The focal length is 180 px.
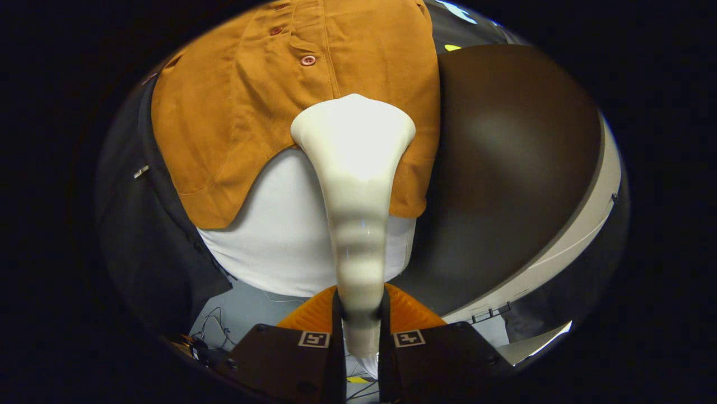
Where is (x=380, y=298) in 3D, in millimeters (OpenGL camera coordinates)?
(12, -70, -111)

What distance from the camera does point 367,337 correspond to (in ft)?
0.345

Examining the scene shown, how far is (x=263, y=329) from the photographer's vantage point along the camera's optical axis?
6.0 cm

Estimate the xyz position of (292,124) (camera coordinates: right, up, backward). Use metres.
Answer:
(-0.066, 0.092, -0.147)

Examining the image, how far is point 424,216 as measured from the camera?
0.834 ft

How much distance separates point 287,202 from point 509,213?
0.698 ft

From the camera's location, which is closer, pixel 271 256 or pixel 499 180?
pixel 499 180

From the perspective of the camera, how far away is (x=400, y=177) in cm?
18.4

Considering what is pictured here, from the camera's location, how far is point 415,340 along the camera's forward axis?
0.191ft

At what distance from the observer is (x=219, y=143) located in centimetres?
14.1

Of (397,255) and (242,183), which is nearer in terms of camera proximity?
(242,183)

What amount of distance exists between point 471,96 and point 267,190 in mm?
226

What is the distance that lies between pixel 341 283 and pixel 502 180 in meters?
0.131

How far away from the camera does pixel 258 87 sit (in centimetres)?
11.9

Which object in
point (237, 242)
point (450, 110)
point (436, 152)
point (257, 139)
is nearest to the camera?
point (450, 110)

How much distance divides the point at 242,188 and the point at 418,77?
0.752 ft

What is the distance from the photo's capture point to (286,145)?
16.2cm

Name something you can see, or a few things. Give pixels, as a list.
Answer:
- white garment steamer (355, 185)
